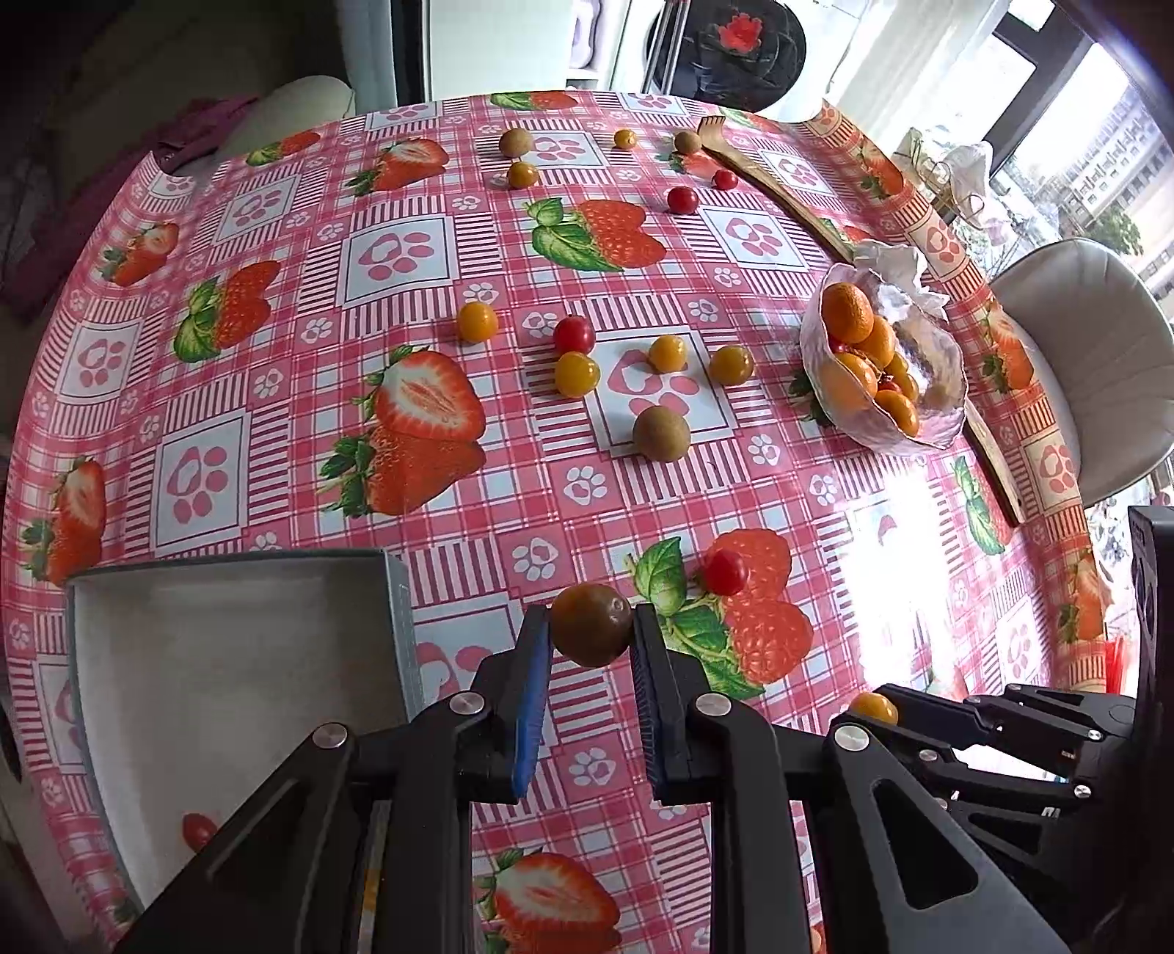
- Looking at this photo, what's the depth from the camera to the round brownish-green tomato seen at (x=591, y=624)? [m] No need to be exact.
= 0.11
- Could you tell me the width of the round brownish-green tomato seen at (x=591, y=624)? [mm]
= 21
